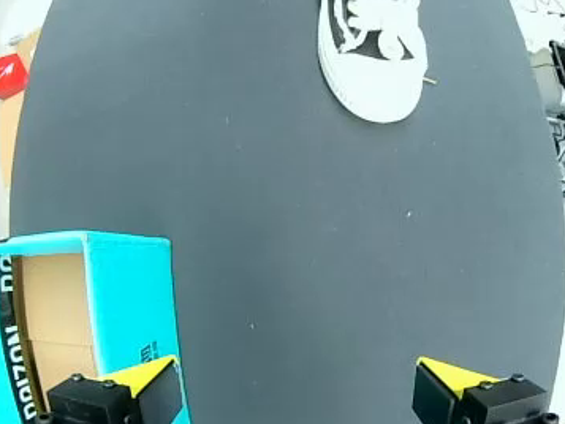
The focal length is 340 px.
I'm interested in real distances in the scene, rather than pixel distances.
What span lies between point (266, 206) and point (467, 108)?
0.249 m

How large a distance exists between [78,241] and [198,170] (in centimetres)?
15.8

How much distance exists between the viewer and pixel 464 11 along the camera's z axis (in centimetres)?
33.7

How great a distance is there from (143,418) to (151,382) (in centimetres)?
1.3

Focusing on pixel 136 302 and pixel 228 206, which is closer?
pixel 136 302

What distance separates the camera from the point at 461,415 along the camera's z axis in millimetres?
68

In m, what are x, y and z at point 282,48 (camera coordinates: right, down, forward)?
(-0.002, -0.178, 0.332)

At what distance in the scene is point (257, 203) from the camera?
31.7 cm

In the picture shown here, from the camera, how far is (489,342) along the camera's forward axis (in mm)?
299

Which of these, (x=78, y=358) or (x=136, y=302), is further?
(x=78, y=358)

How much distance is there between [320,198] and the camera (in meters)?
0.317

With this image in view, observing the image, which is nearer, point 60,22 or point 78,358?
point 78,358

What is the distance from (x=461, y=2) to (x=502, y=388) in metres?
0.467

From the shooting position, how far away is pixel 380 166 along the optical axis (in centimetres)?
31.8

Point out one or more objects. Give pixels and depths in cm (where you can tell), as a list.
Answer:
- shoe (371, 19): 25.6 cm
- shoebox (67, 380)

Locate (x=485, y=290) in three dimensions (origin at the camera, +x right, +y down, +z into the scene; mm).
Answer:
(217, 80, 305)

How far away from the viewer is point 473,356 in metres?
0.298

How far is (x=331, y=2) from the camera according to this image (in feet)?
0.969
